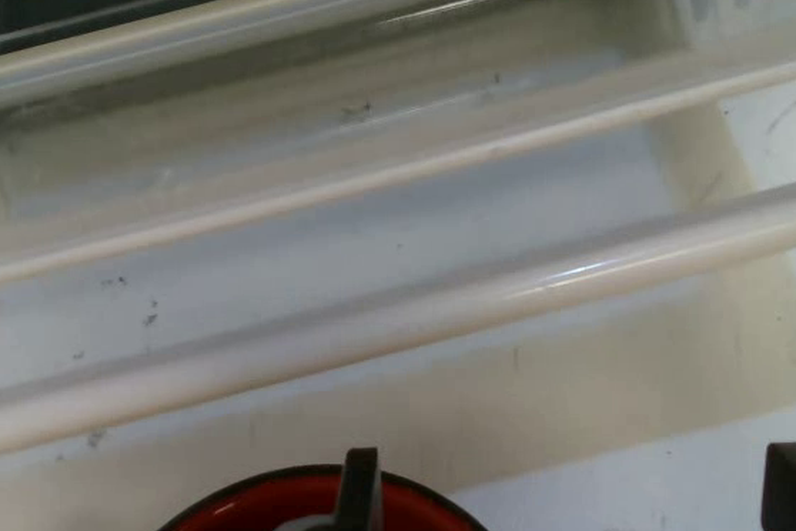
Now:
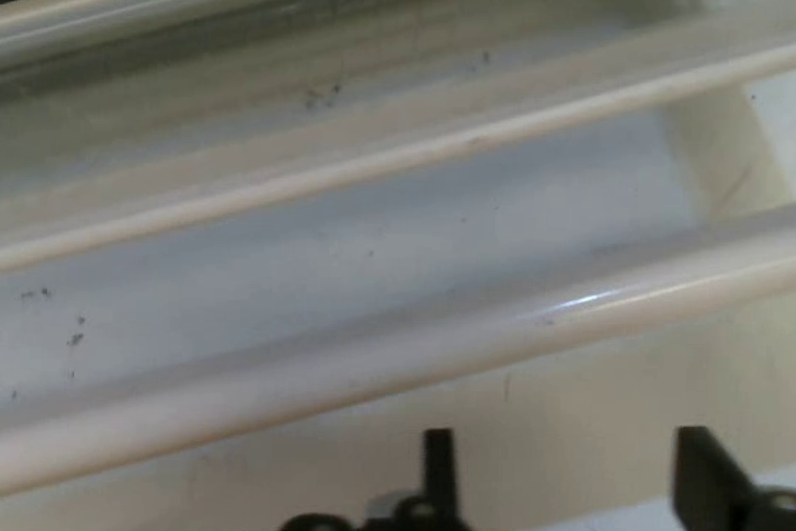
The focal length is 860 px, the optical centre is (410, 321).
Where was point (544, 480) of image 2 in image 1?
[546, 432]
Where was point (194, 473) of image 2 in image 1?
[253, 428]
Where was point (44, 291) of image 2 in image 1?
[121, 279]
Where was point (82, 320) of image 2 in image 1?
[155, 303]
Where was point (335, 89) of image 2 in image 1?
[367, 107]
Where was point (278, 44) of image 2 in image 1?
[315, 67]
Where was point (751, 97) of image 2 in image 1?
[724, 112]
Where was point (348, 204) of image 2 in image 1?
[378, 205]
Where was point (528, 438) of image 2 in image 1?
[533, 398]
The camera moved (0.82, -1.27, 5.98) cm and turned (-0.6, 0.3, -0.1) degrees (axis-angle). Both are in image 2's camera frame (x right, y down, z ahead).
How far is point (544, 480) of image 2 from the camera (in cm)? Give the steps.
Match in image 1: (546, 432)
Lens distortion: small
With the camera's turn undone = (546, 432) rotated by (0.6, -0.3, 0.1) degrees = (541, 423)
Shift in y = 423 - 480 = -57 px
Pixels from centre = 423 - 321 = 102 px
Depth = (focal length × move down - pixels from centre × move ahead) / shift = (860 × (-1.27) - 102 × 5.98) / (-57) = (-1092.2 - 609.96) / (-57) = -1702.16 / (-57) = 29.9 cm
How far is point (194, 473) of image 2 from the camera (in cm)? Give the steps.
Match in image 1: (253, 428)
Lens distortion: small
With the camera's turn undone = (253, 428) rotated by (0.6, -0.3, 0.1) degrees = (248, 419)
Shift in x = 248 - 194 = 54 px
Pixels from centre = 248 - 410 = -162 px
Depth = (focal length × move right - pixels from centre × move ahead) / shift = (860 × 0.82 - (-162) × 5.98) / 54 = (705.2 - (-968.76)) / 54 = 1673.96 / 54 = 31.0 cm
